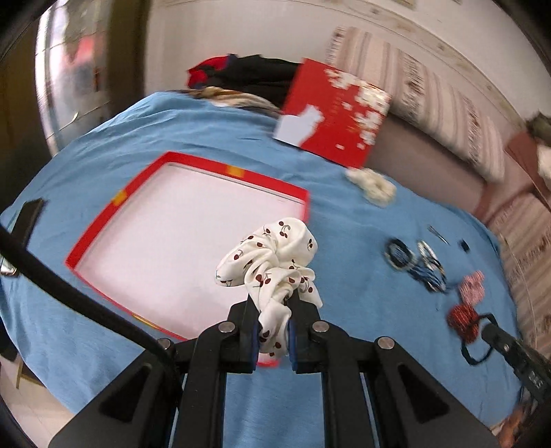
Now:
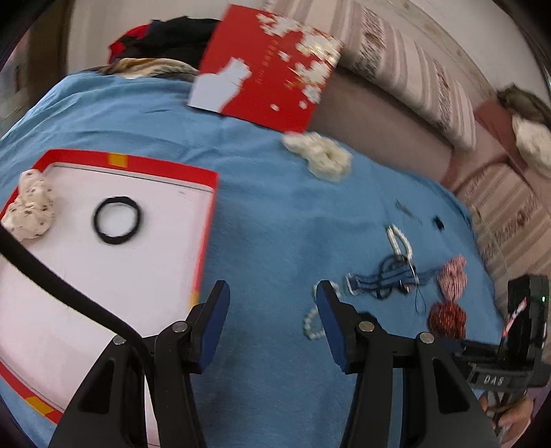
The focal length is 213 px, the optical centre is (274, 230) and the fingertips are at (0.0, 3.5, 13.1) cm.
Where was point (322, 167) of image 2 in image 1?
[374, 195]
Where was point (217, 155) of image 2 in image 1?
[299, 179]
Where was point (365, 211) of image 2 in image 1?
[403, 228]
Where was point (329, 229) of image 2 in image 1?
[377, 236]
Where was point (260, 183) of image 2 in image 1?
[331, 202]
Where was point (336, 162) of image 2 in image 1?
[384, 192]
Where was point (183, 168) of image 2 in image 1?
[285, 185]
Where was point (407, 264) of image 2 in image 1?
[432, 270]
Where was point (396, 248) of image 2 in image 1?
[424, 257]
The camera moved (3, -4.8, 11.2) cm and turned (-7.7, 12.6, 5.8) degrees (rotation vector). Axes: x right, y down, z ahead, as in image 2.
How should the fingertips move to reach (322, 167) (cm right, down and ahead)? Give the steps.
Same point in image 1: (374, 195)
Lens distortion: small
Corrected for the turn = (374, 195) rotated by (7.7, -12.6, -5.8) degrees = (319, 161)
Shift in y = 161 − 167 = -6 px, too small to triangulate
Depth ≈ 31.2 cm
Right of the camera ≈ 7.5 cm
Down from the camera ≈ -9.8 cm
From the fingertips = (right, down, depth) − fingertips = (7.5, -9.8, 31.2) − (0.0, 3.5, 13.1) = (7.5, -13.3, 18.1) cm
Would closing now pinch that exact spot? no
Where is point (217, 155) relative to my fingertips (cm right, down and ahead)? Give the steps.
Same point in image 1: (299, 179)
Lens distortion: too large to triangulate
Depth ≈ 26.9 cm
Right of the camera ≈ -7.7 cm
Down from the camera ≈ -10.2 cm
From the fingertips = (right, down, depth) − fingertips = (-7.7, -10.2, 26.9) − (0.0, 3.5, 13.1) = (-7.7, -13.7, 13.8) cm
Would closing now pinch that exact spot? no
